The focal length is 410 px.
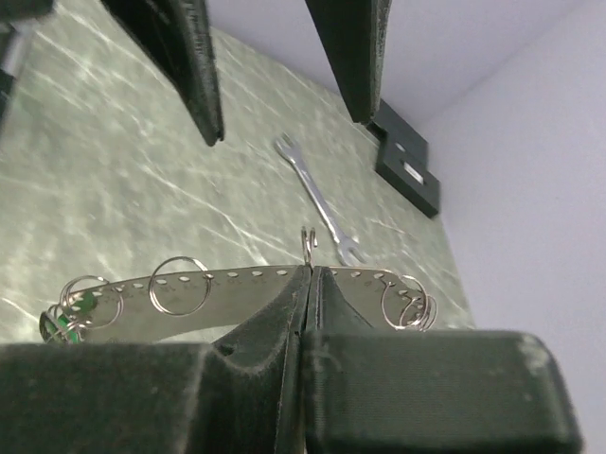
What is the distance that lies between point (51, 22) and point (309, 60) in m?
0.410

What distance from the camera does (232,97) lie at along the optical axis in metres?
0.592

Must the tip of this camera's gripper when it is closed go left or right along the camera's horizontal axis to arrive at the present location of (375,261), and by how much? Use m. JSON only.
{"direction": "right", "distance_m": 0.106}

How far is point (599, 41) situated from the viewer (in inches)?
25.91

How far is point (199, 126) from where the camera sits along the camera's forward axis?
14.8 cm

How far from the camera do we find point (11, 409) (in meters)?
0.033

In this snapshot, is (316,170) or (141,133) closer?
(141,133)

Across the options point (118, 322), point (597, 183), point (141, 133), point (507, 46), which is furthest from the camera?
point (507, 46)

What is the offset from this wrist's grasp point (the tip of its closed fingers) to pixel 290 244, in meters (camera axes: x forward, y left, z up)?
(0.376, 0.020, -0.004)

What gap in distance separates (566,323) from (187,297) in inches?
25.26

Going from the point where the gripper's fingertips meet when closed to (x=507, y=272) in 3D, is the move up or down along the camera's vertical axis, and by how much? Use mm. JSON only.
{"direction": "down", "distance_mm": 63}

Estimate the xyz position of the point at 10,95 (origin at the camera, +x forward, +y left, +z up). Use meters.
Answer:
(0.393, 0.269, 0.122)

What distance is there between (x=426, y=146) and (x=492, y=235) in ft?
0.858

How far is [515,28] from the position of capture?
2.407 feet

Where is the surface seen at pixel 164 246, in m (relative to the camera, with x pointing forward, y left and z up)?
(0.418, 0.137, -0.019)

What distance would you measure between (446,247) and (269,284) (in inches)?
26.79

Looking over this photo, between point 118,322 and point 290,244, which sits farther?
point 290,244

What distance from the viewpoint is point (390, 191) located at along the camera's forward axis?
0.746 m

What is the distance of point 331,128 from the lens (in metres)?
0.723

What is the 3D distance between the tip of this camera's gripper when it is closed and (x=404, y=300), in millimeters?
49

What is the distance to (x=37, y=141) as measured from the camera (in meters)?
0.390

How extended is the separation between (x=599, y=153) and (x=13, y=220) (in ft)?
2.514

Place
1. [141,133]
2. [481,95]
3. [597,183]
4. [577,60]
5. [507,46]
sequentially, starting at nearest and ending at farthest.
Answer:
[141,133] → [597,183] → [577,60] → [507,46] → [481,95]

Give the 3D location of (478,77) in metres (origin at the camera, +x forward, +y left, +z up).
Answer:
(0.828, -0.366, 0.313)

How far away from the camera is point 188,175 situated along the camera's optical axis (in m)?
0.477

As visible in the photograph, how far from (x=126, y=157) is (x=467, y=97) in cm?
70.7
